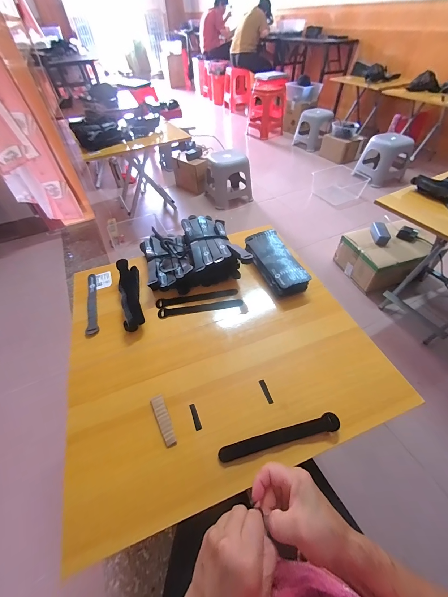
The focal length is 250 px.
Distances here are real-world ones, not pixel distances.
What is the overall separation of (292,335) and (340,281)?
3.059ft

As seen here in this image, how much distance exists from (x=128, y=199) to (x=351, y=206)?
163.7cm

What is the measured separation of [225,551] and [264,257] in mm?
524

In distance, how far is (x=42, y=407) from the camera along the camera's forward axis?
3.545ft

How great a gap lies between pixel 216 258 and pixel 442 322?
118.4cm

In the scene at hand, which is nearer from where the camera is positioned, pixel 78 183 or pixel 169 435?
pixel 169 435

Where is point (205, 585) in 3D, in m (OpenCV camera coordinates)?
(-0.018, 0.273, 0.234)

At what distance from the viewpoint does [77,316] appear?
1.836 ft

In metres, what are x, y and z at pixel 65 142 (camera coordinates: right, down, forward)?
(-1.352, -1.333, 2.101)

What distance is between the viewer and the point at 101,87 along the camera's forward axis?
187.1 centimetres

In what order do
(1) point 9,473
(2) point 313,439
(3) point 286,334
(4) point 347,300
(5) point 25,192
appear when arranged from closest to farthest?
(2) point 313,439
(3) point 286,334
(1) point 9,473
(4) point 347,300
(5) point 25,192

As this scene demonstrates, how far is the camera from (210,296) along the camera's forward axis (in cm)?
59.0

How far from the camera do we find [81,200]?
1.644m

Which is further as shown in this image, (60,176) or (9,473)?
(60,176)

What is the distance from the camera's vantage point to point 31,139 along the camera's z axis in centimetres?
128.2

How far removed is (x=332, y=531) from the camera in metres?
0.251

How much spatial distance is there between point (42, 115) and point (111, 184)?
69.1cm

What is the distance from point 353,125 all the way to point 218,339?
2.611 m

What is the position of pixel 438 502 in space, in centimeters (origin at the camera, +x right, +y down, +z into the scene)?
(63.1, 60.1, 72.6)

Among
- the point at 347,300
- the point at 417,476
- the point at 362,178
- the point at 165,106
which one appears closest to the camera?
the point at 417,476

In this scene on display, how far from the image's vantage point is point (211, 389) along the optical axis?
45.8 centimetres

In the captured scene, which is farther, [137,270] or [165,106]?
[165,106]

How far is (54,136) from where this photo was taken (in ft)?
4.861
